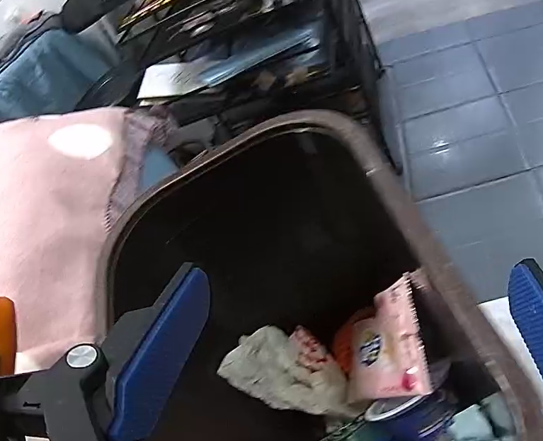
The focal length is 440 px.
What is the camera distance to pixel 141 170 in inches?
17.82

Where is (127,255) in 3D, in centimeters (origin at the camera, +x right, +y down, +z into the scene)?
(-10.7, 2.8, 31.0)

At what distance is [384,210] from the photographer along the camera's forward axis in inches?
9.10

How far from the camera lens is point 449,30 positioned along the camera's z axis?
1.349 meters

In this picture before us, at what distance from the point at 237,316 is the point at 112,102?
2.779ft

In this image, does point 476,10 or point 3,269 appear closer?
point 3,269

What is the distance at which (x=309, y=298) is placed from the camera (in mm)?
440

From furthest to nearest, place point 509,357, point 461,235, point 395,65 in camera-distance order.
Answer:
1. point 395,65
2. point 461,235
3. point 509,357

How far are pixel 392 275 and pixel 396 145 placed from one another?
819 mm

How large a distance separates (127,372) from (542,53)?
1.388 m

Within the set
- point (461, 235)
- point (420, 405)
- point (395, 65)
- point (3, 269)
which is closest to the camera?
point (3, 269)

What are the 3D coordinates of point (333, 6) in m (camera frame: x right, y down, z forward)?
(0.106, -0.394, 0.733)

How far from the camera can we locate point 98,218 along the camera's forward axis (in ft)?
1.154

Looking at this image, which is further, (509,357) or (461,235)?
(461,235)

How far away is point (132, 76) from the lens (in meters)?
1.109

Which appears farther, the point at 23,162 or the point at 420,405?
the point at 23,162

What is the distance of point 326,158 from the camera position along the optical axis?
29.4cm

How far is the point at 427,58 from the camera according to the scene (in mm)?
1314

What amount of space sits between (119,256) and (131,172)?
0.151 m

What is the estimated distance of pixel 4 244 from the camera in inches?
11.25

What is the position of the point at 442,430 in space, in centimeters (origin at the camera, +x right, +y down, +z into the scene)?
(13.4, 18.5, 32.3)

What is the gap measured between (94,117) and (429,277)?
0.423 meters

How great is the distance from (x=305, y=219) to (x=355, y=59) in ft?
1.919
